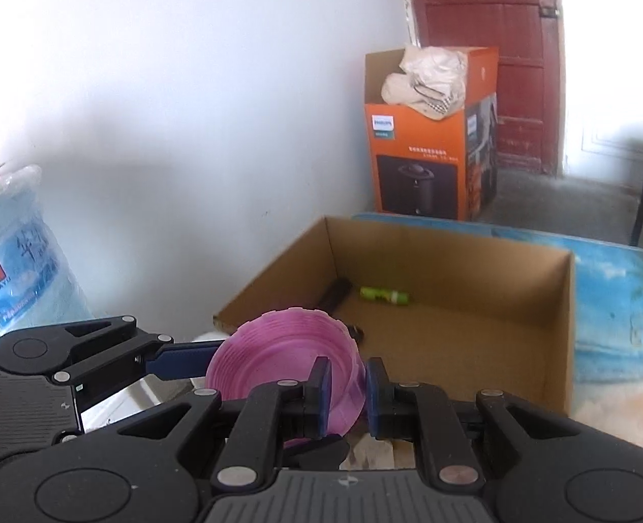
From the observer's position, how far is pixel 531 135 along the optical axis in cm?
170.5

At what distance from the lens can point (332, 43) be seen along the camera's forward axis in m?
1.279

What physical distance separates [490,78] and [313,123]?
2.383 feet

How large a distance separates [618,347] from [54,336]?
50.2 cm

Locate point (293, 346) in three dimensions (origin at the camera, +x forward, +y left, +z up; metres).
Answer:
(0.161, 0.012, -0.036)

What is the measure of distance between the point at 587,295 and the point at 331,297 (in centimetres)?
34.4

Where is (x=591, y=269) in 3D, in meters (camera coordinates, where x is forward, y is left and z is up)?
(0.449, -0.389, -0.008)

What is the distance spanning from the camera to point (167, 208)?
90.4 cm

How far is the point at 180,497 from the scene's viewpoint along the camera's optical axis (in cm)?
4.7

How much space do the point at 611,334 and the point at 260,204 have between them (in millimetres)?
1019

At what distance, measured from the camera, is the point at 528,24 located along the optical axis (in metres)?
1.384

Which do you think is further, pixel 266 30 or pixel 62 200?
pixel 266 30

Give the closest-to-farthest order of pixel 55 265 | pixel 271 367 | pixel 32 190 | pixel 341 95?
1. pixel 271 367
2. pixel 32 190
3. pixel 55 265
4. pixel 341 95

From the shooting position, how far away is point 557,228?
4.425 feet

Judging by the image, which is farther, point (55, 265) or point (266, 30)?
point (266, 30)

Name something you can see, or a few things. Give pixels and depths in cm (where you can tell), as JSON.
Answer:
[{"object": "black stick", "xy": [333, 295], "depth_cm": 48.2}, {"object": "orange carton", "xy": [422, 167], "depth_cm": 136.7}, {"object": "green tube", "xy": [384, 295], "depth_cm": 46.9}, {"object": "table", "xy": [626, 295], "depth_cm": 38.8}, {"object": "water jug", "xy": [5, 260]}, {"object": "open cardboard box", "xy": [453, 254], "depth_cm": 40.1}]

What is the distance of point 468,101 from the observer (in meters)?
1.144

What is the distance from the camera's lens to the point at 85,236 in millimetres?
731
